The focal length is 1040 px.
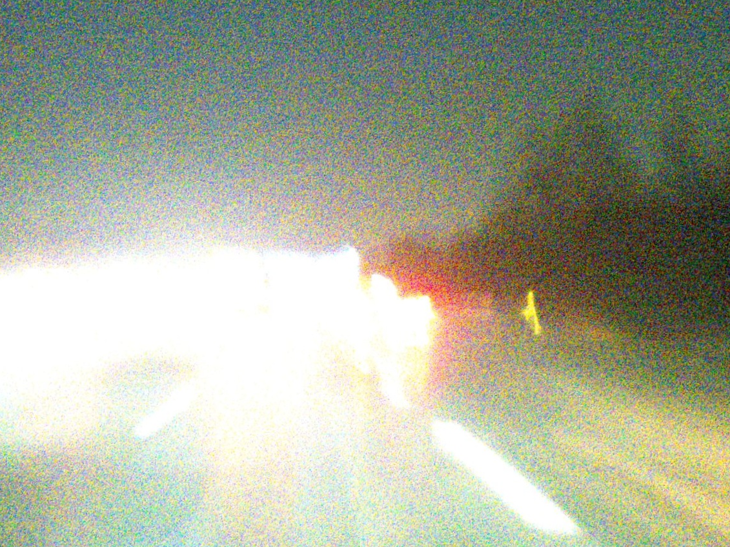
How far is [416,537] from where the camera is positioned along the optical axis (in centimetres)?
698

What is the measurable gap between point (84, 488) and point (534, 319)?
53791 mm

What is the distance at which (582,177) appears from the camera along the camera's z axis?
2444 inches

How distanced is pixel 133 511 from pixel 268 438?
4.38 metres

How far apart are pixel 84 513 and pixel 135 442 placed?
3997 mm

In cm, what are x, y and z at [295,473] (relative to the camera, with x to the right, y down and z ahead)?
(-64, 176, 958)

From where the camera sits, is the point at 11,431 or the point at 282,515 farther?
the point at 11,431

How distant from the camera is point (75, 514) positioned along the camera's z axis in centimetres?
748

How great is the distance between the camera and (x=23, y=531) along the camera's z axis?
6951mm

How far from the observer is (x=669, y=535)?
7.15 m

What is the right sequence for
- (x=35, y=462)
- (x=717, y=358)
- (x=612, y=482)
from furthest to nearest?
(x=717, y=358)
(x=35, y=462)
(x=612, y=482)

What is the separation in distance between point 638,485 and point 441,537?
2827 millimetres

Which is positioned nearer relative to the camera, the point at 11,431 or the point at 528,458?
the point at 528,458

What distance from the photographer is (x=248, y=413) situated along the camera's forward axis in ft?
46.7

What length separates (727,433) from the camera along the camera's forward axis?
509 inches

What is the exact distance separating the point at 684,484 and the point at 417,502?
272 centimetres

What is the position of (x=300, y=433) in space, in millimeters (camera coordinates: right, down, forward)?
(-781, 1847, 12514)

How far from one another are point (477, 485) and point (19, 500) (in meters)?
3.77

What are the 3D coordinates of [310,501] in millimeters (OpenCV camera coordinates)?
(-429, 1708, 8134)

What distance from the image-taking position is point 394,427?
1318cm

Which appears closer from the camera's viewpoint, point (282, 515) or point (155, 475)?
point (282, 515)

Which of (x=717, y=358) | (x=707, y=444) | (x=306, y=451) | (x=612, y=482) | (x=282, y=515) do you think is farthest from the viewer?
(x=717, y=358)

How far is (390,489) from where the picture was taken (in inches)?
341
